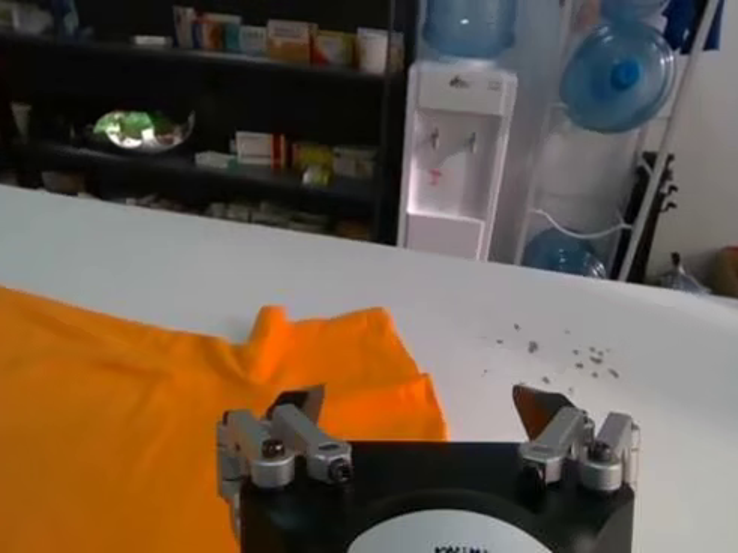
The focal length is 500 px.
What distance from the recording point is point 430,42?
1.42 m

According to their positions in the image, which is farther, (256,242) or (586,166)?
(586,166)

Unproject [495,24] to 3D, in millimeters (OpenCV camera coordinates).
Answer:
(337, -671, 1313)

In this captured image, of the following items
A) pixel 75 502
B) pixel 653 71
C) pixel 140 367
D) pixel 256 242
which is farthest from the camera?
pixel 653 71

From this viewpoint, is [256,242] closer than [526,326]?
No

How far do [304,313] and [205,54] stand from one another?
4.651 ft

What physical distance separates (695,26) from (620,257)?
69.3cm

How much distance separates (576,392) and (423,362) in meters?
0.13

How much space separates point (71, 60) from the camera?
1979 millimetres

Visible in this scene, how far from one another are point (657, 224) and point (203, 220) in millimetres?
1640

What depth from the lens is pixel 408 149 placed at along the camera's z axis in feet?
4.73

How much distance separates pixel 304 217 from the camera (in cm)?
189.8

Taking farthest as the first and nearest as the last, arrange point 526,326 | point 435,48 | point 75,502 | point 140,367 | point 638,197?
1. point 638,197
2. point 435,48
3. point 526,326
4. point 140,367
5. point 75,502

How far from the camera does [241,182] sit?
1.75 metres

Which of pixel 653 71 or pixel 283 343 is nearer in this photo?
pixel 283 343

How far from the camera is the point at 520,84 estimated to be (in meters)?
1.57

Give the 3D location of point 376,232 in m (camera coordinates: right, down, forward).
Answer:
(0.027, -0.148, 1.676)

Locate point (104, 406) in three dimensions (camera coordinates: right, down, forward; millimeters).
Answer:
(-188, 93, 362)

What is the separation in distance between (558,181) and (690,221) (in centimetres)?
48.2

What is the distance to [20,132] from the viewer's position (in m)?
1.93

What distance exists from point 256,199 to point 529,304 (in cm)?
163.3

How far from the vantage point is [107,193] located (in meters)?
2.19

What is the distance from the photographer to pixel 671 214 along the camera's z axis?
168.0 cm
